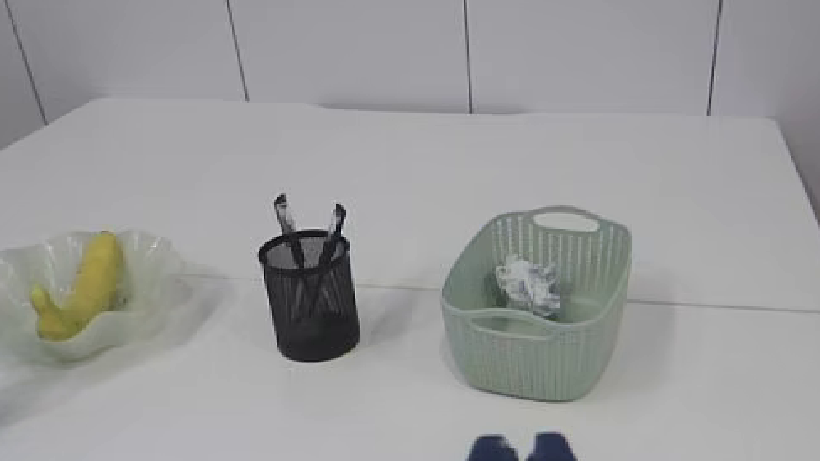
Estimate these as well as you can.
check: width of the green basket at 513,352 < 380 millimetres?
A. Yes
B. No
A.
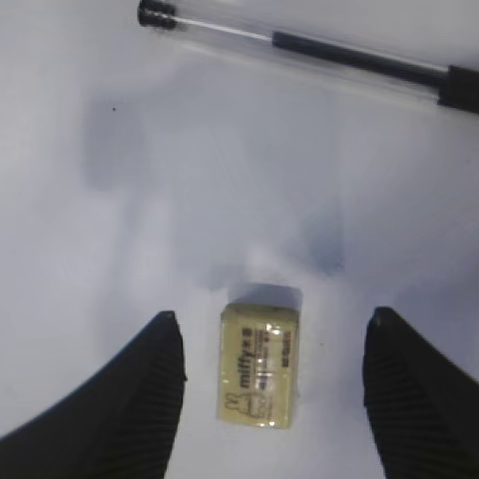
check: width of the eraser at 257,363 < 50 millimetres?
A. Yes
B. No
A.
